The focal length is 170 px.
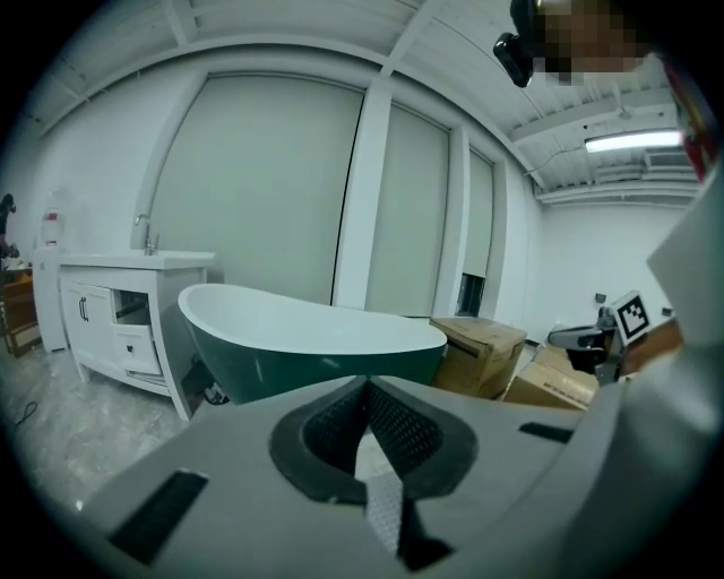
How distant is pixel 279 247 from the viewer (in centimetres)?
109.8

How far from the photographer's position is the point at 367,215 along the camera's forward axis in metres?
1.130

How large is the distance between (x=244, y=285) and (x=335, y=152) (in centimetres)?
120.6

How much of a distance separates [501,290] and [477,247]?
23.64 inches

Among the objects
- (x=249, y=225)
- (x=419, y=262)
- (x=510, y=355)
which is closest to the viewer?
(x=510, y=355)

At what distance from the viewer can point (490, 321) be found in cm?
128.3

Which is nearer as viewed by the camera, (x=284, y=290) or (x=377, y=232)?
(x=284, y=290)

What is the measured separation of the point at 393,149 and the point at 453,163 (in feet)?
2.253

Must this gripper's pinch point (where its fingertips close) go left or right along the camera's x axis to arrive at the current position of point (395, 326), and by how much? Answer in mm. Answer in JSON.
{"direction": "right", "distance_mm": 210}

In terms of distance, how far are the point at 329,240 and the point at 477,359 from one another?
1.197 meters

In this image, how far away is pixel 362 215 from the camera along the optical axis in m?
1.121

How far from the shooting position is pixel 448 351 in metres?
0.943

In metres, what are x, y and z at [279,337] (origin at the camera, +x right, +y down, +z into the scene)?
(-0.462, 0.257, 0.862)

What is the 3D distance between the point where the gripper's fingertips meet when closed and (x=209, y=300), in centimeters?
85.2

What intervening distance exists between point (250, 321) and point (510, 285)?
267.3 cm

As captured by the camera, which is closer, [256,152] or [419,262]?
[256,152]

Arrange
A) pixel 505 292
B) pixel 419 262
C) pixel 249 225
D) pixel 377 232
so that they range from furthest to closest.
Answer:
pixel 505 292 → pixel 419 262 → pixel 377 232 → pixel 249 225

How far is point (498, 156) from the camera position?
1496 millimetres

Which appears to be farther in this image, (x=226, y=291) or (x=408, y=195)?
(x=408, y=195)

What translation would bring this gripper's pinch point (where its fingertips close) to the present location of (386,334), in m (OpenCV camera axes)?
(0.143, 0.248, 1.047)

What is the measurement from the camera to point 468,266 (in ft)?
5.699

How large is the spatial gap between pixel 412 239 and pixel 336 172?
827 mm

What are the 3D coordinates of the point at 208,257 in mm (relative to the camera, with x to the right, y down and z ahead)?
(-918, -198, 793)

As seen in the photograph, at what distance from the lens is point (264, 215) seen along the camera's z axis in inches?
40.37

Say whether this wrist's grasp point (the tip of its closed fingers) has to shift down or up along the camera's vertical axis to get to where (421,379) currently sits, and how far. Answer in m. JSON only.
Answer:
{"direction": "down", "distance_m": 0.376}

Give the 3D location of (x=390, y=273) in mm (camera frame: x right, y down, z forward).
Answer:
(220, -148, 1410)

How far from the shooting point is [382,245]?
1.347 meters
